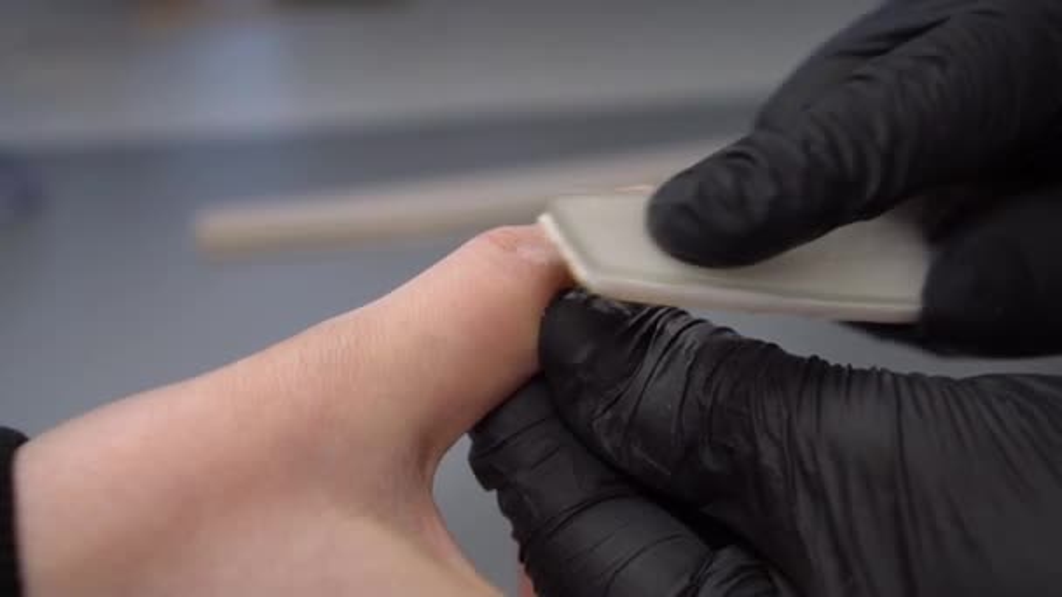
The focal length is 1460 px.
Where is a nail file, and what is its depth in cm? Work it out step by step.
Position in the image: (762, 287)
Edges: (552, 241), (923, 283)
Size in pixels = sqrt((923 - 552)^2 + (283 - 241)^2) = 373 px
Real size ≈ 6.7 cm
Distance from the camera = focal length * real size / size in pixels = 1460 * 6.7 / 373 = 26.2 cm
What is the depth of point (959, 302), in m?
0.264
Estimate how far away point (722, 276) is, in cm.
25.8
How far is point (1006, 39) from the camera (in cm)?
26.3
